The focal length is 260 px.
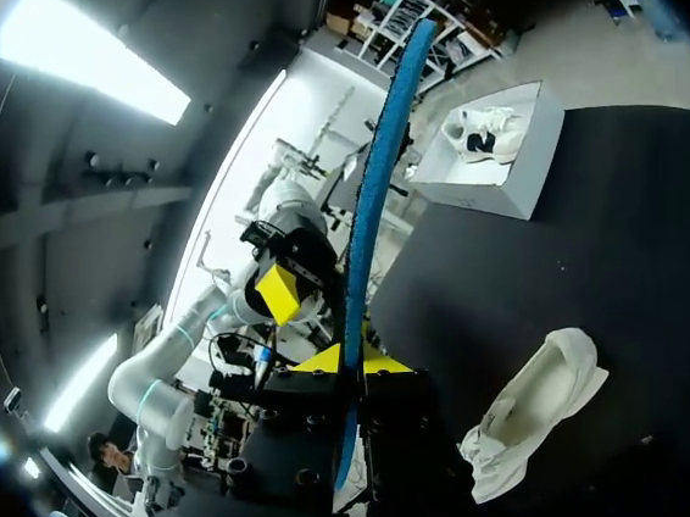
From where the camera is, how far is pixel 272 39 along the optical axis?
3.478 metres

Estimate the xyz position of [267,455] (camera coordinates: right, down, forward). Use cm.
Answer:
(-2.2, 5.4, 5.3)

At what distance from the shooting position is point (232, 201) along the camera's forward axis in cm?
428.8

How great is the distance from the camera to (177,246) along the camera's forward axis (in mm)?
4172

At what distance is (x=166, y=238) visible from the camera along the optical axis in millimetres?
4070

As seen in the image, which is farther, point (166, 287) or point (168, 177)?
point (166, 287)

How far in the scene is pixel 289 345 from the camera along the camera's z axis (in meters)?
2.325

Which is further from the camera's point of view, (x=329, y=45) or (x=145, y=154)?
(x=329, y=45)

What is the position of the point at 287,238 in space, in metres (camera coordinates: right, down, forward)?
(-0.056, -0.019, 0.246)

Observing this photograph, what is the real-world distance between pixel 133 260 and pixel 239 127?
9.848 ft

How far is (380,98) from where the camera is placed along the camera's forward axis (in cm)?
422.5

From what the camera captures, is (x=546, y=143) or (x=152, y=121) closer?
(x=546, y=143)

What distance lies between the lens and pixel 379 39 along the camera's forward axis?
3207mm

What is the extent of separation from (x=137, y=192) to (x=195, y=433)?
4.050m

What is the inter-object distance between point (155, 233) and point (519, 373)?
5.318 metres

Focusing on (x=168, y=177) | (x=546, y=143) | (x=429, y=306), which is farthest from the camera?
(x=168, y=177)

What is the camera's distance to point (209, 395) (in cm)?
378.9

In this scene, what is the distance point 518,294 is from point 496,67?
330.9 cm

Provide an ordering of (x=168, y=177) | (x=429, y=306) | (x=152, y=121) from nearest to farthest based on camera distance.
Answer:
(x=429, y=306) < (x=152, y=121) < (x=168, y=177)

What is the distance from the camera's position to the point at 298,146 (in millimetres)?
4232

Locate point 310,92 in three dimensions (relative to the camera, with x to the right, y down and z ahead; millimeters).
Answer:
(-659, -3032, 3987)

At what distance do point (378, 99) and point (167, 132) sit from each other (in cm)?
374.3

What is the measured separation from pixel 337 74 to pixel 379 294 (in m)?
4.751
